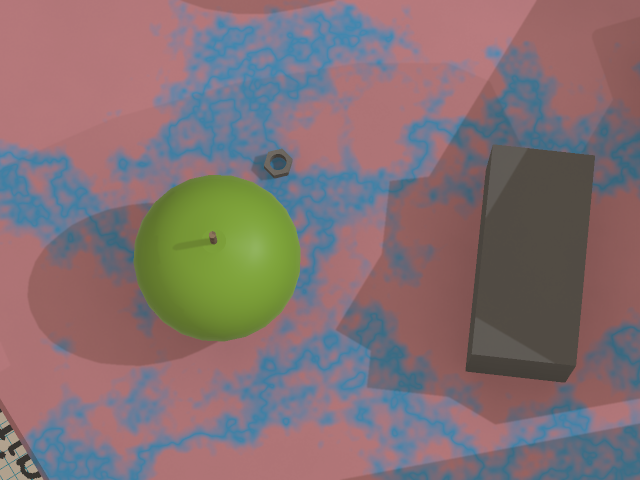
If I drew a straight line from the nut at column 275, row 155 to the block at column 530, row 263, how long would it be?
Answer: 4.4 inches
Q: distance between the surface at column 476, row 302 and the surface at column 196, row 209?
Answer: 4.2 inches
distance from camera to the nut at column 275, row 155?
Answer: 34.0 inches
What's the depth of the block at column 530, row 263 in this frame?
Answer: 32.2 inches
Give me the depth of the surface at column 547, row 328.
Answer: 32.0 inches
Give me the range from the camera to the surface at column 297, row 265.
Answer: 32.4 inches
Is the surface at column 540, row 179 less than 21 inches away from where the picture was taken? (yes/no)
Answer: no
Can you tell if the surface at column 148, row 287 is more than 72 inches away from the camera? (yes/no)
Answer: no
